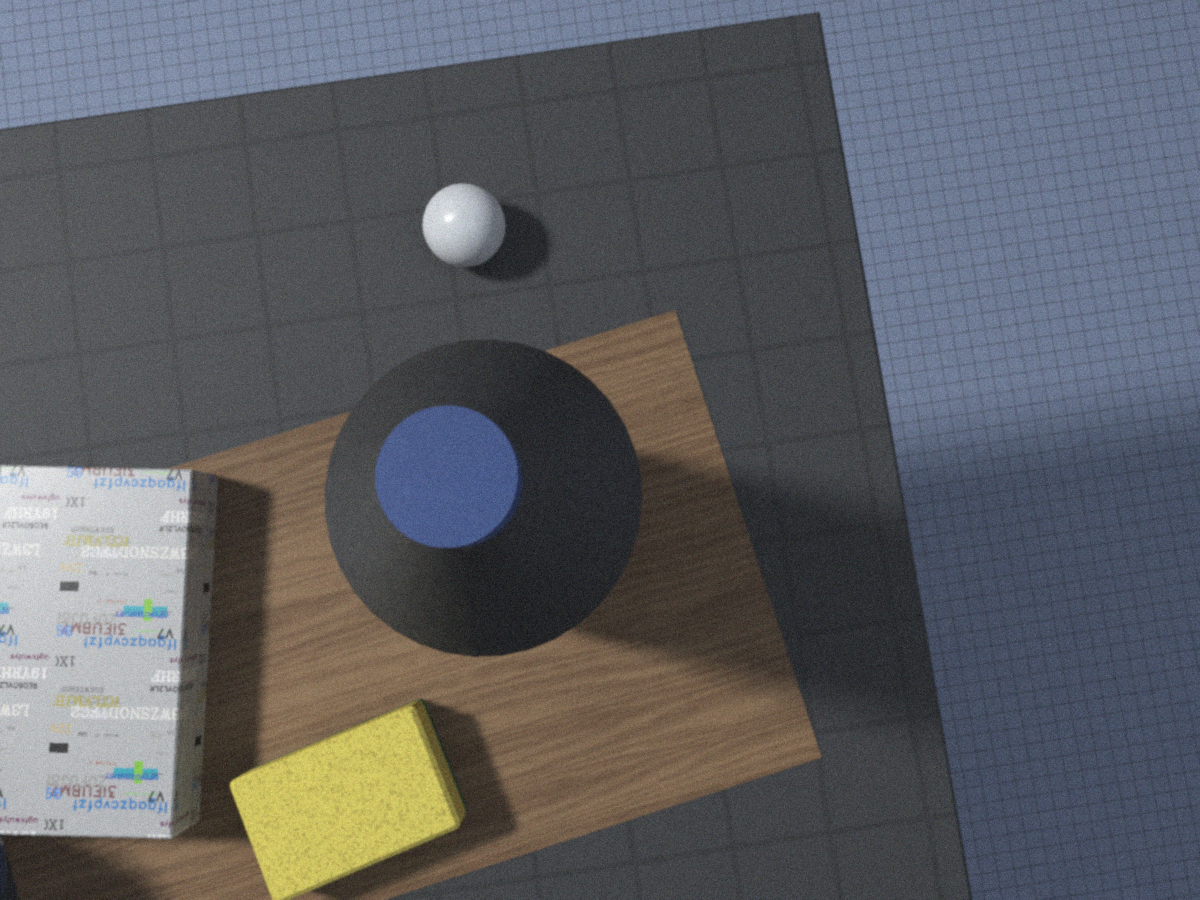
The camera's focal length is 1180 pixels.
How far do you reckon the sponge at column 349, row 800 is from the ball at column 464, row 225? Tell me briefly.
About 26.0 cm apart.
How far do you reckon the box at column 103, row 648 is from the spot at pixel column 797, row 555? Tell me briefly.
About 31.6 cm apart.
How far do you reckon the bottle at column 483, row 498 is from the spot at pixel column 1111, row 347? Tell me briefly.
About 139.4 cm apart.
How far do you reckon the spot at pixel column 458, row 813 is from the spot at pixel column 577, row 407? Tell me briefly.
About 27.6 cm apart.
